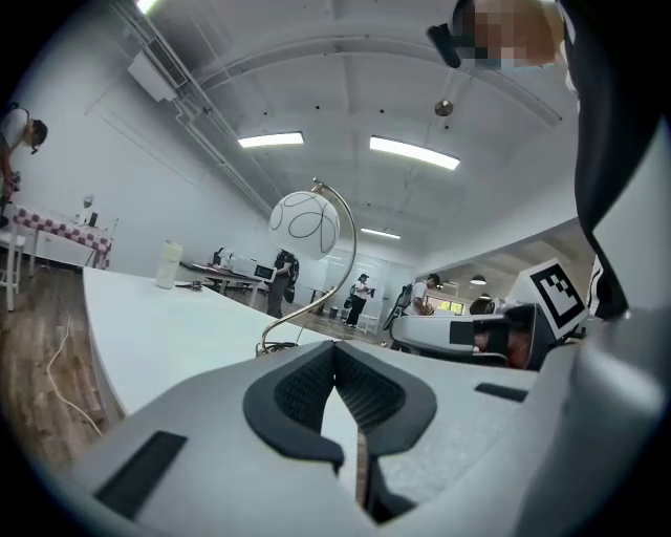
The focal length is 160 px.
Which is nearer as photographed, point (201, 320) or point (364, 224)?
point (201, 320)

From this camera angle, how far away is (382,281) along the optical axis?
207.76 inches

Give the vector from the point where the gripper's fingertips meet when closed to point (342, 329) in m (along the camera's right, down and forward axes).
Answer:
(0.135, 1.432, 3.448)

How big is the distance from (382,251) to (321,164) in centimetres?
347.0

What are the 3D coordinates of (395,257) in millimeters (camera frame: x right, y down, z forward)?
(2117, -333, 5403)

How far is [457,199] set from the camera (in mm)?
3063

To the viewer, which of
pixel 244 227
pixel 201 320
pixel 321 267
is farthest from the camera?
pixel 321 267

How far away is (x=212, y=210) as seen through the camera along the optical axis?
2.89 metres

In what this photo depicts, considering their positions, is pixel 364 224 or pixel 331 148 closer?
pixel 331 148

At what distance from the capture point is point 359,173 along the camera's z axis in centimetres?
334.1

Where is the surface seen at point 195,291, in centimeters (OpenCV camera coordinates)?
(-65.7, 11.3, 59.0)

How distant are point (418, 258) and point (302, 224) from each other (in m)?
5.96

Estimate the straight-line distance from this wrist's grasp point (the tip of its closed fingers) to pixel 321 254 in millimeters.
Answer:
173

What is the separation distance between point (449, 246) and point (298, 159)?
171.13 inches

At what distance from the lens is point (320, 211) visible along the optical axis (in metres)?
0.24

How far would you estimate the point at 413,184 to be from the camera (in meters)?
3.15

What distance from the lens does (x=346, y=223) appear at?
18.604ft

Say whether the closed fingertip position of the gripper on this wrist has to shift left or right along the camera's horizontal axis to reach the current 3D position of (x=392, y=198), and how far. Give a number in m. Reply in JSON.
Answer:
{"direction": "right", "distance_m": 1.515}

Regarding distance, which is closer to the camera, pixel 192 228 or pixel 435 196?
pixel 192 228

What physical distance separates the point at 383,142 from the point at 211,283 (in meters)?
4.20

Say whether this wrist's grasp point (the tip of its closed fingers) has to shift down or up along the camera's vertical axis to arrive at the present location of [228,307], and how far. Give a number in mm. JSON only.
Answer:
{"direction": "down", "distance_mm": 120}

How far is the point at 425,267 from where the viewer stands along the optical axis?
4.84 m

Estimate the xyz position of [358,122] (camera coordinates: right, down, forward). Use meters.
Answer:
(0.358, -2.376, 2.040)

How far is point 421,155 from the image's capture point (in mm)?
1565

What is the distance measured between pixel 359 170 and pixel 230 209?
325.5cm

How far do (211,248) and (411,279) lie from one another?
237.27 inches

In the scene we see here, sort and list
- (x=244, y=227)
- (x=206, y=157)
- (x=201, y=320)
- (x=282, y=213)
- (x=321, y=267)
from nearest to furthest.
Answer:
(x=282, y=213)
(x=201, y=320)
(x=206, y=157)
(x=244, y=227)
(x=321, y=267)
